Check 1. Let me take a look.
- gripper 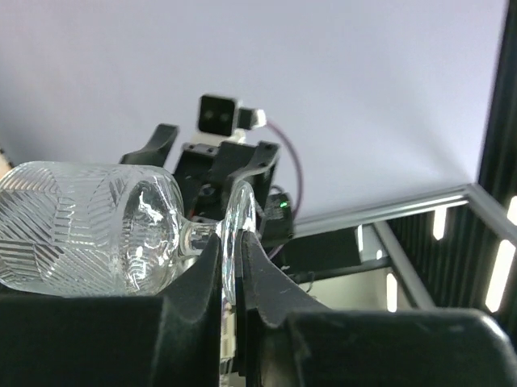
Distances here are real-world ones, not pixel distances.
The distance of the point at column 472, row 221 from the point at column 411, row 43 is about 283.5 cm.
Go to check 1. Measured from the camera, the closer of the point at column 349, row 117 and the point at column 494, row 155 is the point at column 349, row 117.
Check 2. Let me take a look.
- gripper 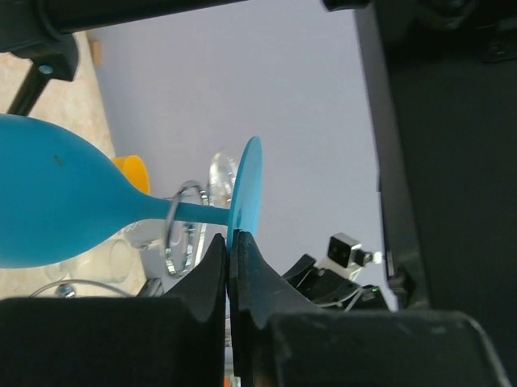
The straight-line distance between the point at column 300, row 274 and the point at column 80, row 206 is 42.3 cm.
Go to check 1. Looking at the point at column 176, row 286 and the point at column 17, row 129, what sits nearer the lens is the point at column 176, row 286.
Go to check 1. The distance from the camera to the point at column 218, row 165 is 33.8 cm.
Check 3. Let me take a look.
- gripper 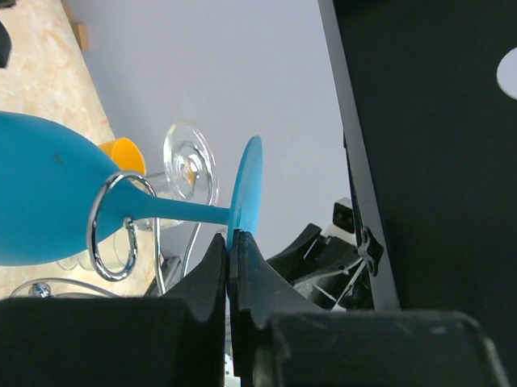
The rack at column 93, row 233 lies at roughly 14.3 cm from the camera.
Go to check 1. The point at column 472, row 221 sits 298.7 cm from the camera.
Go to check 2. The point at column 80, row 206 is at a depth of 14.5 cm.
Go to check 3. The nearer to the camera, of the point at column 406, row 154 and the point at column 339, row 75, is the point at column 406, row 154.
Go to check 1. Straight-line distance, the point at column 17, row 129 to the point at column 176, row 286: 76.9 cm.
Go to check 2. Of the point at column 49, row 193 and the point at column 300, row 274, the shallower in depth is the point at column 49, row 193.
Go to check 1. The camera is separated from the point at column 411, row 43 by 63.0 cm.
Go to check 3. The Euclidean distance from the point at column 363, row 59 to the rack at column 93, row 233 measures 13.7 cm.
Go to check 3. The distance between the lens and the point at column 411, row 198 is 14.0 cm.
